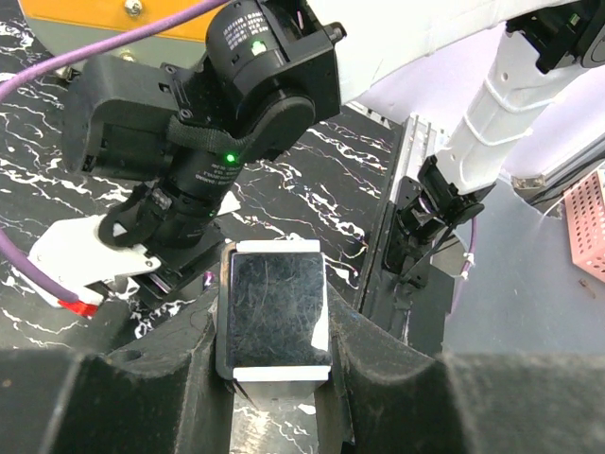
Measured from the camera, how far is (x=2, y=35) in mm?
529

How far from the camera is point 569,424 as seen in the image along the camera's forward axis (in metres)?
0.031

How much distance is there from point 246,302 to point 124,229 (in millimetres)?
242

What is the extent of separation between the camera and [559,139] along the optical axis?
77.3 centimetres

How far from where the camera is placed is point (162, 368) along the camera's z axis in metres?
0.060

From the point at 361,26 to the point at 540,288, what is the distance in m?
0.616

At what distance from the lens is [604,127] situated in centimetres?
73.4

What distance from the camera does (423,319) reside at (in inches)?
21.52

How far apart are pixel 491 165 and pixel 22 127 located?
1.812 feet

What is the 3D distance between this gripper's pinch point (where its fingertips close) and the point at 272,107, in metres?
0.115

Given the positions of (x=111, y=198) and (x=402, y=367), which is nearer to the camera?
(x=402, y=367)

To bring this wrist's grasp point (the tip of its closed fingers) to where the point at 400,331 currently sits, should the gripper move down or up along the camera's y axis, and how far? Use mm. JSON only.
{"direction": "down", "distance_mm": 113}

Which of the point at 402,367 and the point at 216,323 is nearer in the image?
the point at 402,367

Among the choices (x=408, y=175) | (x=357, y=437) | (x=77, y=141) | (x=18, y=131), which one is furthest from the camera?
(x=408, y=175)

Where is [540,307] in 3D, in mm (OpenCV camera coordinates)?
(373, 127, 658)

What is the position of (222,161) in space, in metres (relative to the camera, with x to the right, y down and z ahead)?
(-0.053, -0.043, 0.267)

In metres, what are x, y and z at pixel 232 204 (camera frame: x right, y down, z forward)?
(-0.091, -0.029, 0.523)

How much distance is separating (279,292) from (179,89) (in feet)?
0.638

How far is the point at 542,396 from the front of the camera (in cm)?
3.3

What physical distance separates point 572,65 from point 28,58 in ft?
2.036

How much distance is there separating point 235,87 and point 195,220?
113mm

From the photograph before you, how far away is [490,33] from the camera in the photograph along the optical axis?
0.678 m

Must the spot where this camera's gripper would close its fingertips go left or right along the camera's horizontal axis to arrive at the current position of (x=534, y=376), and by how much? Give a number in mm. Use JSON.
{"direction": "right", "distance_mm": 30}

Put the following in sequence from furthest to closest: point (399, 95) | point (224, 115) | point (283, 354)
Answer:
1. point (399, 95)
2. point (224, 115)
3. point (283, 354)

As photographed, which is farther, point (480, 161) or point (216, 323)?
point (480, 161)

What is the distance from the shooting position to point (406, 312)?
0.543 m

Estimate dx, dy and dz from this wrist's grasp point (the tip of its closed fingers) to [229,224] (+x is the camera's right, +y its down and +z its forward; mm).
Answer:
(-82, -22, 359)
